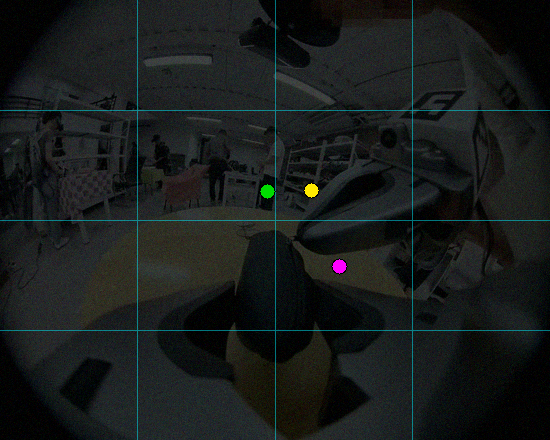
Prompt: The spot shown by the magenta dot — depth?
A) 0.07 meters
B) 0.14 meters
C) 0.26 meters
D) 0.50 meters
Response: C)

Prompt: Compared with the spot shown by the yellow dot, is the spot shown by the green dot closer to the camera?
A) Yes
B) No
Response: A)

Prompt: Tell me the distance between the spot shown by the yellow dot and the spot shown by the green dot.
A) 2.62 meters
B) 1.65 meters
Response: B)

